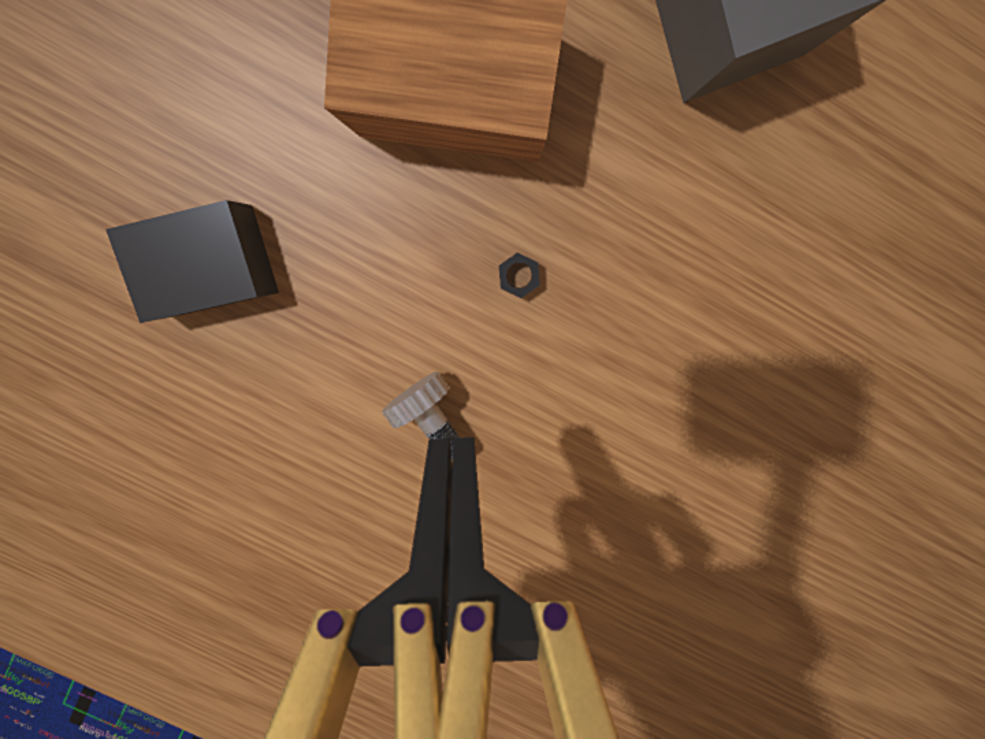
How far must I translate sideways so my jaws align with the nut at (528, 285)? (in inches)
The sideways correction needed to align the end effector with the nut at (528, 285) is 1.1 inches to the right.
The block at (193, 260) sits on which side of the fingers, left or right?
Relative to my fingers, the block at (193, 260) is on my left.
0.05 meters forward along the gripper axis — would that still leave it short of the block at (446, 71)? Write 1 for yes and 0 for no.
1
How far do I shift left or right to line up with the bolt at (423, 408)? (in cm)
Measured sideways from the fingers, the position of the bolt at (423, 408) is 1.6 centimeters to the left.
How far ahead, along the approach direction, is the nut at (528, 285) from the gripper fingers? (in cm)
Projected onto the approach axis, the distance from the fingertips to the nut at (528, 285) comes to 9.4 centimeters.
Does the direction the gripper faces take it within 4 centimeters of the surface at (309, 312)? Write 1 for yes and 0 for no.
0
